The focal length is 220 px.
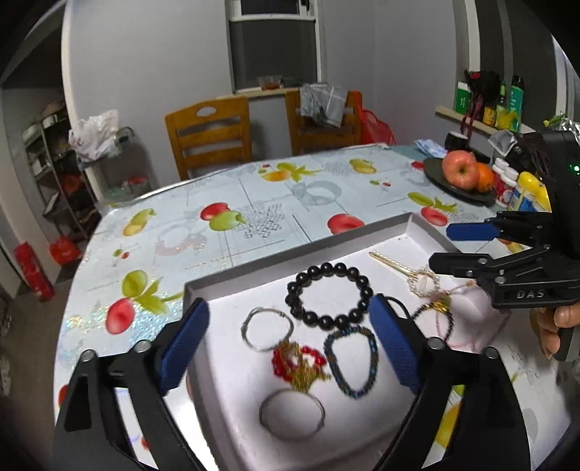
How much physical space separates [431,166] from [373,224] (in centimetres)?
33.1

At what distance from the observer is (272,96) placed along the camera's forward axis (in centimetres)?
103.3

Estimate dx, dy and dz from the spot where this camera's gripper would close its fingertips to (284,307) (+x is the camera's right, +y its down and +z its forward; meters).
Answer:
(-0.006, 0.034, 0.089)

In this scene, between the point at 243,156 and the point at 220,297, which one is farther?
the point at 243,156

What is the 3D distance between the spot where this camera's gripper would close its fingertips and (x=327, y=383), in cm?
9.4

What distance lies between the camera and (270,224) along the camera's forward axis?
329 millimetres

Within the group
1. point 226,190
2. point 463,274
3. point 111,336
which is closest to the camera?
point 463,274

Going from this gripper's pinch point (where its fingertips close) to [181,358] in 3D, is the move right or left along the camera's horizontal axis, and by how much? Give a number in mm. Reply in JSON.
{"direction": "left", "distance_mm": 47}

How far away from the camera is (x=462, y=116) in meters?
0.644

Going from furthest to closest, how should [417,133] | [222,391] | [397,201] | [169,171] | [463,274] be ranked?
[169,171] → [417,133] → [397,201] → [222,391] → [463,274]

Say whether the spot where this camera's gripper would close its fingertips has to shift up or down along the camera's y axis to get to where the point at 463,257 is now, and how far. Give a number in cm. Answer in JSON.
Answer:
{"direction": "up", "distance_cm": 2.1}

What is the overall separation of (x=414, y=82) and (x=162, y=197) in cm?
126.1

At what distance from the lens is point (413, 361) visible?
66mm

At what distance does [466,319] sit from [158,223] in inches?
18.98

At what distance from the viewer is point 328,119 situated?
1016mm

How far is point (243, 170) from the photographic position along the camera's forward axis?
48.3 centimetres

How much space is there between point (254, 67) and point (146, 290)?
1.260m

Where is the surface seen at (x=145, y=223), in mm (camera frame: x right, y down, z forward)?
(-270, -30, 355)

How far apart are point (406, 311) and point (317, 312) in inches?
3.65

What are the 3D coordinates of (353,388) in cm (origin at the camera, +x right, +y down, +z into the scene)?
(5.2, 12.4, 15.1)

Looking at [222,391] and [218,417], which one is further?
[222,391]

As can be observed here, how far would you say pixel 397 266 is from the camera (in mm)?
246

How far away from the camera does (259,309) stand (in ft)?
0.717

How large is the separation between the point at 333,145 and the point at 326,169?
2.476ft

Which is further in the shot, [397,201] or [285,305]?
[397,201]

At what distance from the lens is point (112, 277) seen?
0.256 meters

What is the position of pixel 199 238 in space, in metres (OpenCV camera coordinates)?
(-0.134, -0.001, 0.313)
